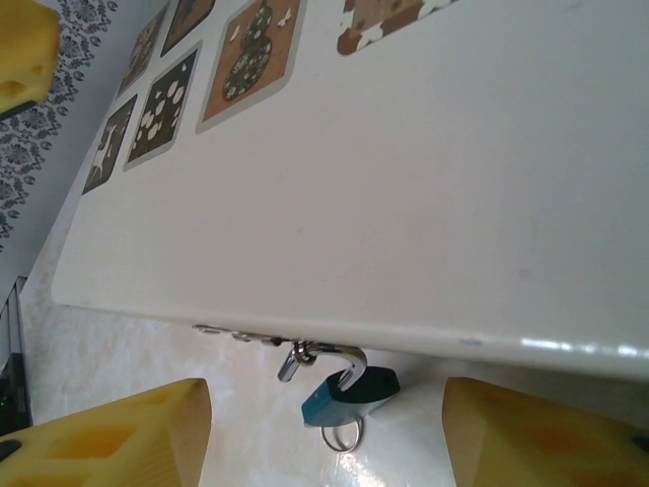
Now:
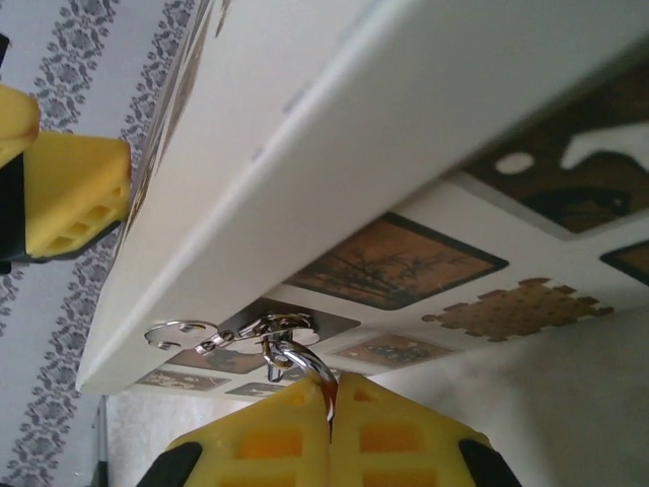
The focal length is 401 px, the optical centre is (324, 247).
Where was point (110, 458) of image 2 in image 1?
[26, 350]
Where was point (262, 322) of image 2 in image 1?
moved
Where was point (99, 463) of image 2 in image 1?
[12, 354]
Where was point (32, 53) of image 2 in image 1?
out of view
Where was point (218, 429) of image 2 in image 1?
on the gripper
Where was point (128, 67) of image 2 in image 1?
out of view
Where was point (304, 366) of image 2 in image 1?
moved
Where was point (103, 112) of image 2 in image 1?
out of view
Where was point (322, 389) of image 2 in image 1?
on the gripper
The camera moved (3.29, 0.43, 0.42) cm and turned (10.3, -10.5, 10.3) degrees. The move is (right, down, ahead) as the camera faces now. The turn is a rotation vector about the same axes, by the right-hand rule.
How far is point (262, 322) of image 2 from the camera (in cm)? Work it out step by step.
In image 1: it moved, so can't triangulate
Depth ≈ 9.0 cm
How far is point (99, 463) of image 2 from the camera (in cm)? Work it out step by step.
In image 1: (12, 354)
Lens distortion: small
Corrected for the turn = (12, 354) rotated by (-10.3, 10.5, -10.3) degrees = (127, 466)
Shift in x = 127 - 99 = 28 px
Pixels from centre = 127 - 324 = -197 px
Depth = (focal length × move right - pixels from centre × move ahead) / shift = (401 × 3.29 - (-197) × 0.42) / 28 = (1319.29 - (-82.74)) / 28 = 1402.03 / 28 = 50.1 cm
